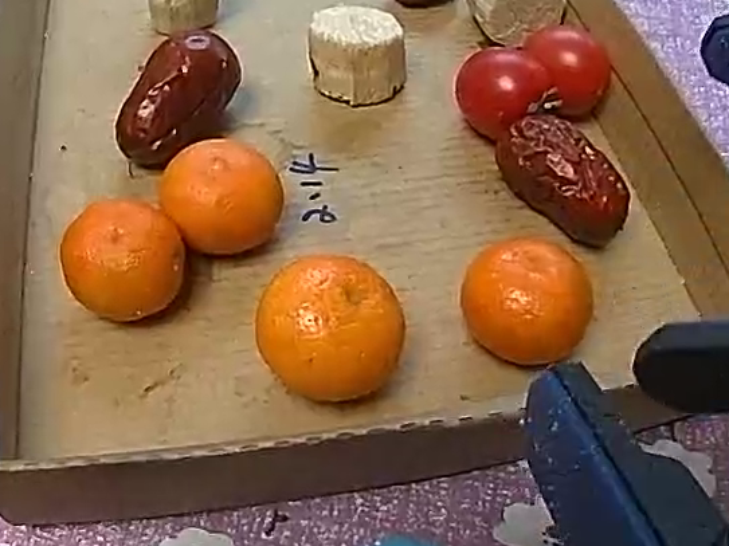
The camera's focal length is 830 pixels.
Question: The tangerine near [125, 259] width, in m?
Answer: around 0.032 m

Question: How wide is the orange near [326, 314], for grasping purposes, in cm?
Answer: around 3.5 cm

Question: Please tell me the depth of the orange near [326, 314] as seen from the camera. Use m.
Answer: around 0.185 m

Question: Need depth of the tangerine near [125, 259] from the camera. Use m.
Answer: around 0.204 m

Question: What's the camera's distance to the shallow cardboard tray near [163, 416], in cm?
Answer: around 20.0 cm

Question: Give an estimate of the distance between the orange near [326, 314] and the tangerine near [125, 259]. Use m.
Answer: around 0.053 m

